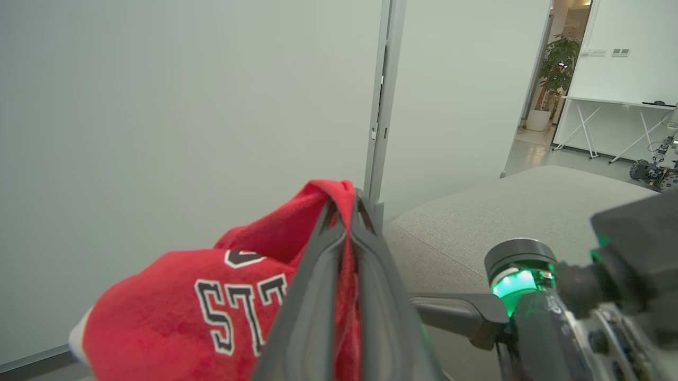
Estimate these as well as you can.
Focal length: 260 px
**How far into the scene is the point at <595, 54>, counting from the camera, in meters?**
That's 3.064 meters.

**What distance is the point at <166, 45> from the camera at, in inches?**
It's 17.1 inches away.

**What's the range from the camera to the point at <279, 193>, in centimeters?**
The camera is 68.3 centimeters from the point at <279, 193>.

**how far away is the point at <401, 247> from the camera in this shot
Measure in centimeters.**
It's roughly 56.3 centimeters from the lens.

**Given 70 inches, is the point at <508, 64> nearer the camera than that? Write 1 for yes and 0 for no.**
1

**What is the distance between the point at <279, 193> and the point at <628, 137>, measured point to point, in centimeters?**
I'd say 427.8 centimeters.

